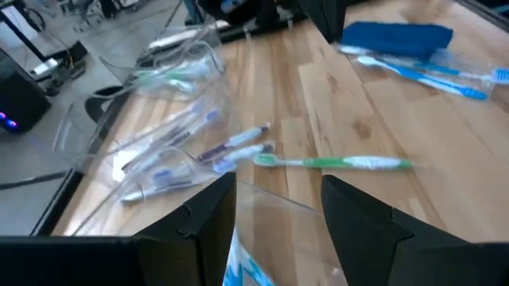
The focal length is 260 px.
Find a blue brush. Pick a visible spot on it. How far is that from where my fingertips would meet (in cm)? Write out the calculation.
Where the fingertips would meet: pixel (280, 190), depth ≈ 11.0 cm
Blue brush: pixel (433, 82), depth ≈ 35.7 cm
Forward = object depth - fingertip depth = 35.7 - 11.0 = 24.7 cm
Right of the fingertips ≈ 23.8 cm
Down from the fingertips ≈ -10.7 cm
Straight-line distance = sqrt(forward^2 + right^2 + down^2) = sqrt(24.7^2 + 23.8^2 + (-10.7)^2) = 35.9 cm
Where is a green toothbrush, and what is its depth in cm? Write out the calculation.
Pixel: (354, 162)
Opposite edges: (253, 160), (412, 163)
Apparent size = sqrt((412 - 253)^2 + (163 - 160)^2) = 159 px
True size ≈ 19.0 cm
Depth = focal length * true size / apparent size = 260 * 19.0 / 159 = 31.1 cm
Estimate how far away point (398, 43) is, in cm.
44.4
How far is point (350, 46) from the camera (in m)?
0.483
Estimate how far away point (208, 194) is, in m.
0.084
